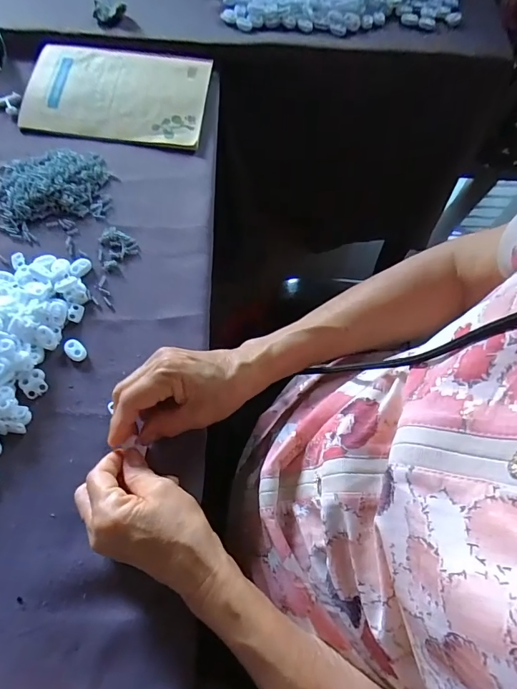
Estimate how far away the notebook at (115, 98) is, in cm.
47.9
